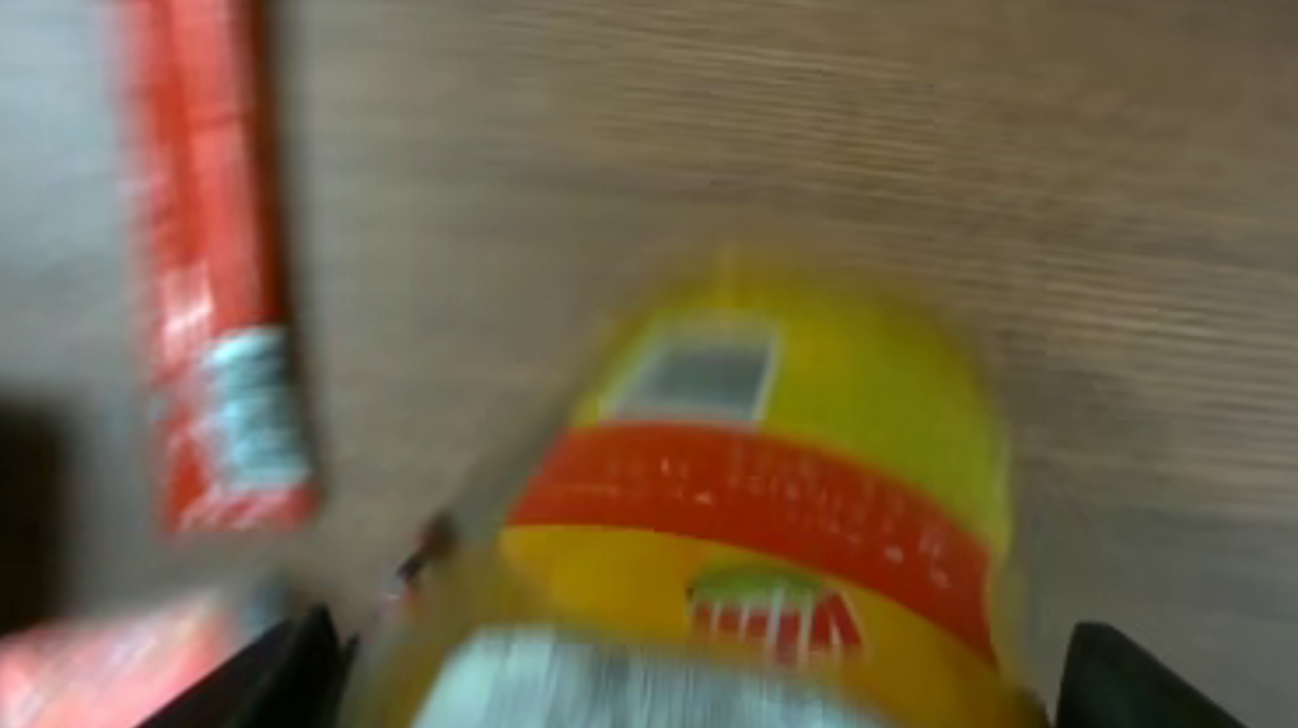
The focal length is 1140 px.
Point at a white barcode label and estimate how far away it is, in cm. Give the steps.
Position in the image: (246, 365)
Endpoints: (235, 332), (269, 489)
Size in the image = √((269 - 235)² + (489 - 332)²) = 161 px
Actual size ≈ 3.3 cm
Depth = focal length × actual size / size in the image = 1140 × 3.3 / 161 = 23.4 cm
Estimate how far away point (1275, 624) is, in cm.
23.5
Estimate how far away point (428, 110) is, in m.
0.24
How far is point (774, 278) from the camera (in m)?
0.24
